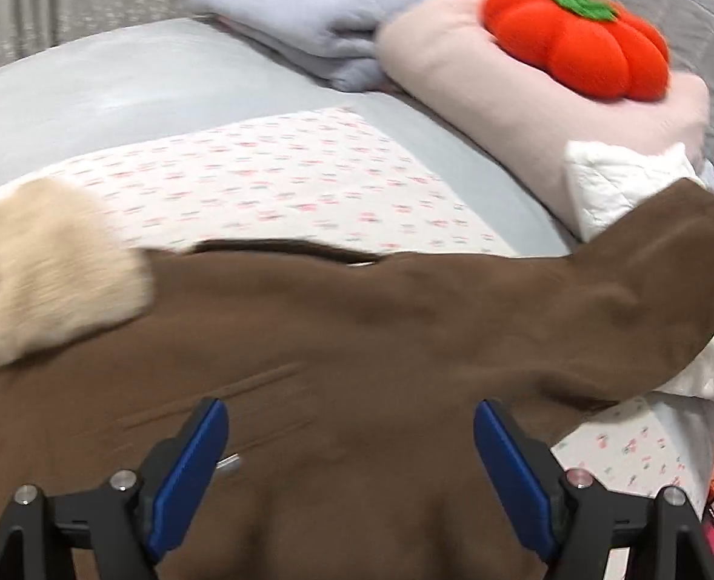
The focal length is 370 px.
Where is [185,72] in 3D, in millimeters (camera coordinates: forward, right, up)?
(557, -312, 409)

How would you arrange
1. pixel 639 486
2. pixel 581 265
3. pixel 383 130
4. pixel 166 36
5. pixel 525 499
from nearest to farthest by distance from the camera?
pixel 525 499 < pixel 639 486 < pixel 581 265 < pixel 383 130 < pixel 166 36

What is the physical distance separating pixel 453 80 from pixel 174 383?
54.1cm

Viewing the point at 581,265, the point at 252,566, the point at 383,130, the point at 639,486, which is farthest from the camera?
the point at 383,130

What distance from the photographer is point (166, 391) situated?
7.41 inches

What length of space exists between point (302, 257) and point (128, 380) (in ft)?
0.47

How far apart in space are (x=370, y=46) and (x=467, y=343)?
1.905 ft

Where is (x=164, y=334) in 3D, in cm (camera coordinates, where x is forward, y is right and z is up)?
(20.6, -11.7, -2.6)

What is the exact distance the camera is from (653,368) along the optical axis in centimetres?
25.3

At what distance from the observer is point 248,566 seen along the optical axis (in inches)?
5.52

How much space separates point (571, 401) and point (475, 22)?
61.1cm

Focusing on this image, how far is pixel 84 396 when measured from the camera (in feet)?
0.56

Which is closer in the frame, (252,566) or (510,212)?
(252,566)

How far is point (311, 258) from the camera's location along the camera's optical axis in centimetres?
26.4

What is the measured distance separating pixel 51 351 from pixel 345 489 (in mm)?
198

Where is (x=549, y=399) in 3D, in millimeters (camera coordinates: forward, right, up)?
(242, 143, -79)

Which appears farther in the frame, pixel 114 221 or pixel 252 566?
pixel 114 221

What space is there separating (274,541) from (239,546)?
0.059 feet

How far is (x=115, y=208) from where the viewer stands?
1.007 ft

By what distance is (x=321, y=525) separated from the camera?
16.1 cm

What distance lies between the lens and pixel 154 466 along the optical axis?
7.4 centimetres

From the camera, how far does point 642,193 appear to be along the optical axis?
33.7 cm

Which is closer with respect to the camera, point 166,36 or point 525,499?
point 525,499
